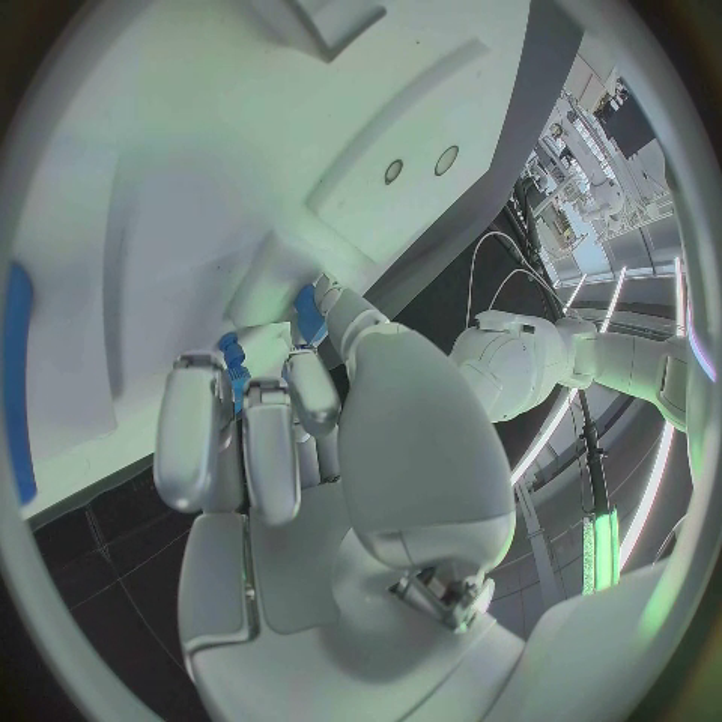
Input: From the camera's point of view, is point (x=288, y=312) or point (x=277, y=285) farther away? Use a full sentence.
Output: Of point (x=277, y=285) and point (x=288, y=312), the one with the larger depth is point (x=288, y=312).
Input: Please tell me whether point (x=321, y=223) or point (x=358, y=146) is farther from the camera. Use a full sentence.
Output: Given point (x=321, y=223) and point (x=358, y=146), the farther one from the lens is point (x=321, y=223).
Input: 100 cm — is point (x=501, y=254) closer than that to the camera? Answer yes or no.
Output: Yes.
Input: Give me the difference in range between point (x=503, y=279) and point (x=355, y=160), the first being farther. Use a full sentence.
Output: Taking point (x=355, y=160) as the reference, point (x=503, y=279) is farther away by 49.4 cm.
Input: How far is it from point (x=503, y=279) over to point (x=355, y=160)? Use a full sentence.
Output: Measured in 3D, the distance from point (x=503, y=279) to point (x=355, y=160) is 72.6 cm.
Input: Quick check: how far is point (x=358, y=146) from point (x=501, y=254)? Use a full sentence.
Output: The actual distance between point (x=358, y=146) and point (x=501, y=254) is close to 71.8 cm.
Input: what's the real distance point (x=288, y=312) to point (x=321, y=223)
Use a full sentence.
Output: The straight-line distance between point (x=288, y=312) and point (x=321, y=223) is 5.7 cm.
